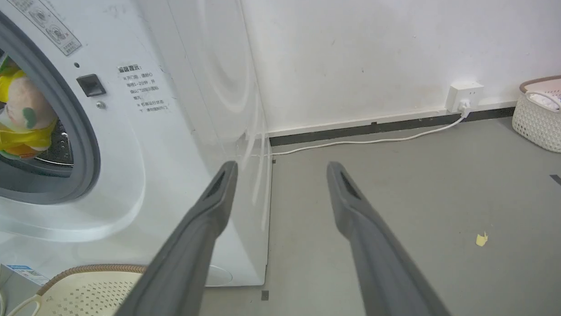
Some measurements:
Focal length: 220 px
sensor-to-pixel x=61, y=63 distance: 23.1 cm.
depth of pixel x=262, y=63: 75.2 cm.
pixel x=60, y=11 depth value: 18.6 cm.
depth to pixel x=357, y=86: 80.0 cm.
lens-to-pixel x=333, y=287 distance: 48.8 cm.
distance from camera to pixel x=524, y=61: 76.3 cm.
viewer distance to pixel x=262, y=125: 77.7 cm.
